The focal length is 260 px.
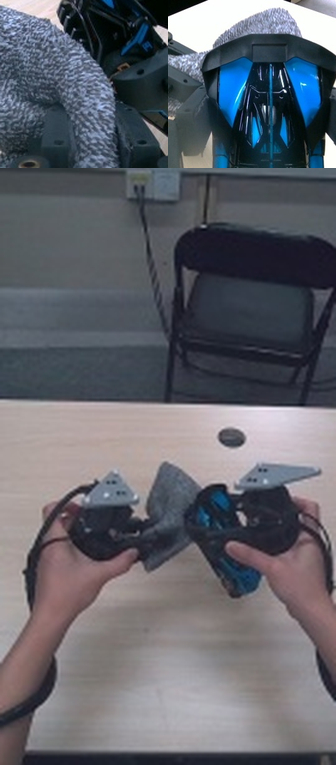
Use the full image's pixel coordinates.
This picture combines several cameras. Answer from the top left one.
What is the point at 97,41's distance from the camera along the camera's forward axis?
11.4 centimetres

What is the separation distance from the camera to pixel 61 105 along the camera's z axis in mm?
98

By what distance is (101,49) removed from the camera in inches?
4.44

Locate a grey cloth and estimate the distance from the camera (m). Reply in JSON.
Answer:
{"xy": [9, 77], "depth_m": 0.100}

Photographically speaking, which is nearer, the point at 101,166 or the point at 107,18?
the point at 101,166

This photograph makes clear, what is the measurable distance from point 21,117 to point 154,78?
2.17 inches

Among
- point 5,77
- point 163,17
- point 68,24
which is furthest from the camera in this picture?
point 163,17

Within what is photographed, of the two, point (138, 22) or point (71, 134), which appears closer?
point (71, 134)

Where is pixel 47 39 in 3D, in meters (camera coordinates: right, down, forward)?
(-0.014, -0.017, 0.100)

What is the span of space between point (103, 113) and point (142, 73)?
3.0 cm

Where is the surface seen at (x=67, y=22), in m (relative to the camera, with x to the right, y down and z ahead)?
(-0.008, -0.027, 0.120)

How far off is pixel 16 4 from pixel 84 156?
38.3 centimetres

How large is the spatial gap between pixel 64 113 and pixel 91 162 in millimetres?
22

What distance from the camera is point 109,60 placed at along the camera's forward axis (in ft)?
0.373

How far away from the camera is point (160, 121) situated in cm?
15.4

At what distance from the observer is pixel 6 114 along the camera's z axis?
0.315 ft

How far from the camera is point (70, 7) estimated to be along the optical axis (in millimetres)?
127

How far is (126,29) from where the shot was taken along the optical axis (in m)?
0.111
